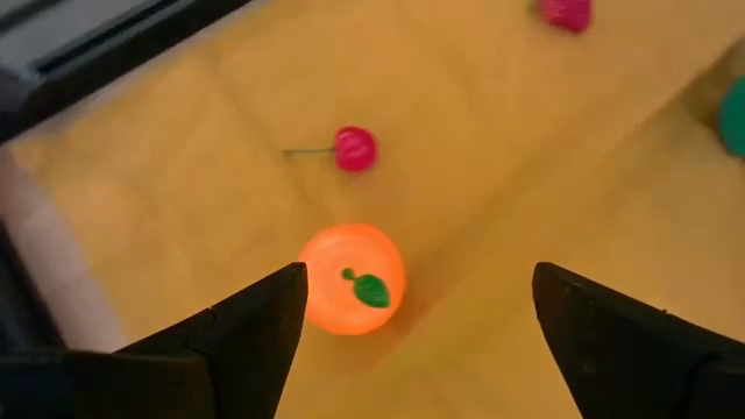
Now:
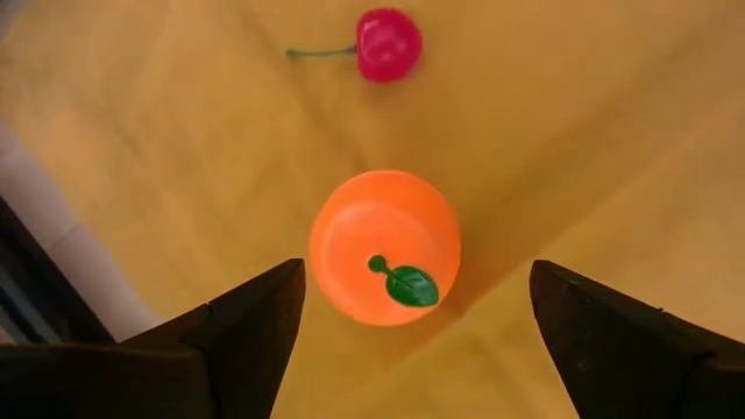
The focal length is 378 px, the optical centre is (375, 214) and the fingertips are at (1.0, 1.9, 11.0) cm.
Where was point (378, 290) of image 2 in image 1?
[348, 293]
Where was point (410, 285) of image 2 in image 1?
[371, 289]
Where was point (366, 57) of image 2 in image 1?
[340, 153]
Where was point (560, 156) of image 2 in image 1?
[472, 223]
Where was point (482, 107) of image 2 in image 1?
[419, 191]
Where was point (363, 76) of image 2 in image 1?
[338, 166]
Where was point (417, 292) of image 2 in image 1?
[376, 295]
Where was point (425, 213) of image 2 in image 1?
[382, 243]
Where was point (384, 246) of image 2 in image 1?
[352, 262]
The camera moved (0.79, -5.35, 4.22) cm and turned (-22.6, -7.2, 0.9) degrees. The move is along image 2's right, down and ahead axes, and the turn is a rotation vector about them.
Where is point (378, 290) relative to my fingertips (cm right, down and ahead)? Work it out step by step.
In image 1: (348, 293)
Lens distortion: small
Without the rotation = (348, 293) rotated by (22.6, 7.2, -0.9) degrees = (396, 142)
Disparity in y = 142 - 290 = -148 px
Pixels from centre = 142 - 214 = -72 px
Depth = (focal length * move down - pixels from centre * move ahead) / disparity = (378 * (-5.35) - (-72) * 4.22) / (-148) = (-2022.3 - (-303.84)) / (-148) = -1718.46 / (-148) = 11.6 cm
Right of the camera = (x - centre x) * depth / focal length = (378 - 375) * 11.6 / 378 = 0.1 cm
Down from the camera = (y - centre y) * depth / focal length = (290 - 214) * 11.6 / 378 = 2.3 cm
Offset = (right, down, depth) - fingertips = (0.1, 2.3, 11.6) - (1.0, 1.9, 11.0) = (-0.9, 0.4, 0.6) cm
Between the fingers? yes
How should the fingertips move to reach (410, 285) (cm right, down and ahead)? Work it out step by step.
In image 1: (371, 289)
Lens distortion: small
Without the rotation = (371, 289) rotated by (22.6, 7.2, -0.9) degrees = (419, 137)
Disparity in y = 137 - 285 = -148 px
Pixels from centre = 137 - 214 = -77 px
Depth = (focal length * move down - pixels from centre * move ahead) / disparity = (378 * (-5.35) - (-77) * 4.22) / (-148) = (-2022.3 - (-324.94)) / (-148) = -1697.36 / (-148) = 11.5 cm
Right of the camera = (x - centre x) * depth / focal length = (410 - 375) * 11.5 / 378 = 1.1 cm
Down from the camera = (y - centre y) * depth / focal length = (285 - 214) * 11.5 / 378 = 2.2 cm
Offset = (right, down, depth) - fingertips = (1.1, 2.2, 11.5) - (1.0, 1.9, 11.0) = (0.1, 0.3, 0.5) cm
Between the fingers? yes
